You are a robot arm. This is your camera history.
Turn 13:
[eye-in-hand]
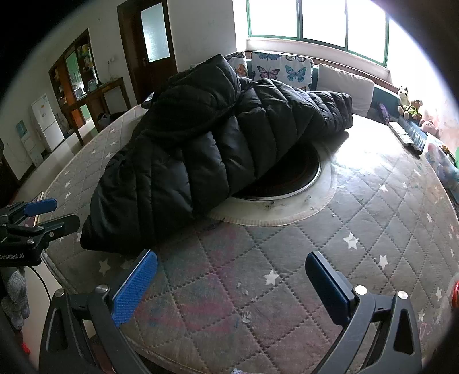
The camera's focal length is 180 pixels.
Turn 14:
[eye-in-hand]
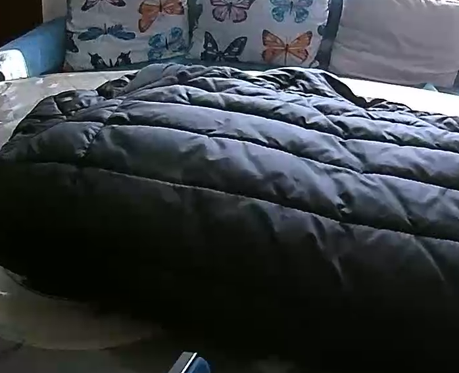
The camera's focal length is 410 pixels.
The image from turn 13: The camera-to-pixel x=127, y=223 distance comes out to 5.8 inches.
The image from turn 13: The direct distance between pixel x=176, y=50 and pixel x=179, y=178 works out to 94.2 inches.
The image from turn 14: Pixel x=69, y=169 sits 8.8 inches from the camera.
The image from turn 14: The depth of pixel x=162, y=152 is 8.6 inches.
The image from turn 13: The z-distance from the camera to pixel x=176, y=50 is 61.5 inches.
